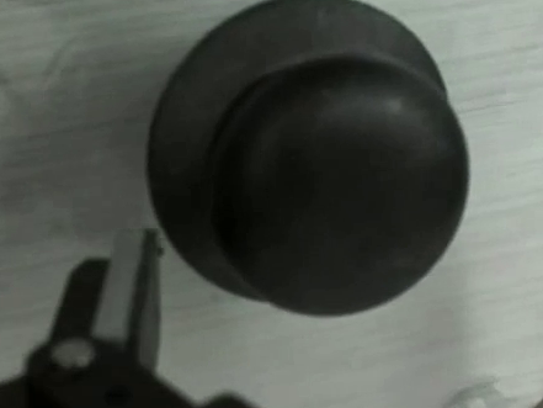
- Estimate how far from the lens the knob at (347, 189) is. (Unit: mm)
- Estimated at 145 millimetres.
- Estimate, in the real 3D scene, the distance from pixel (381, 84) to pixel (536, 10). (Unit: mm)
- Approximately 92 millimetres.
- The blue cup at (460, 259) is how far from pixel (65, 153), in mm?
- I don't see any blue cup in this image.
